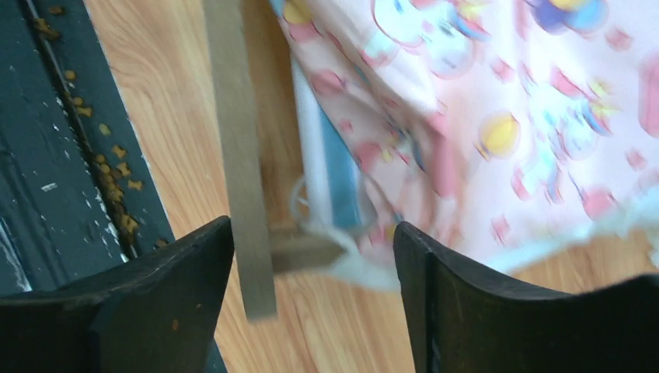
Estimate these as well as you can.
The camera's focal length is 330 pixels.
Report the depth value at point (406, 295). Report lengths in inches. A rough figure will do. approximately 5 inches
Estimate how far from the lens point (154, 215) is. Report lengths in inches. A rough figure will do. approximately 10 inches
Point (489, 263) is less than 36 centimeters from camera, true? yes
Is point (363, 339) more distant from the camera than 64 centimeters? no
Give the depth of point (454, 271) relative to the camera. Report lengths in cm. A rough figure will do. approximately 8 centimeters
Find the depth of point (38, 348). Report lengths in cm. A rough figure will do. approximately 5 centimeters
